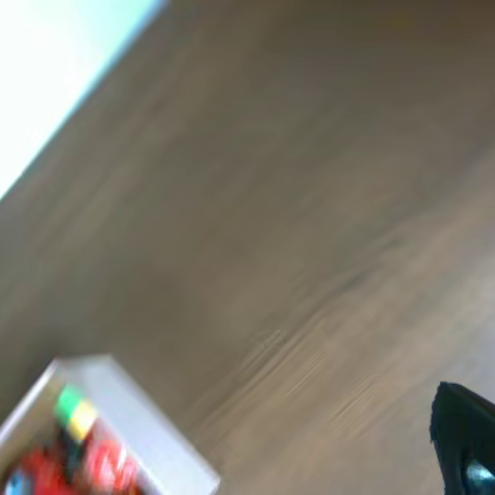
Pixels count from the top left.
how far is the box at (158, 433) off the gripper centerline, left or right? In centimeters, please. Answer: Left: 3.7 centimeters
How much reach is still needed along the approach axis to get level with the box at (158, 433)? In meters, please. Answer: 0.256 meters
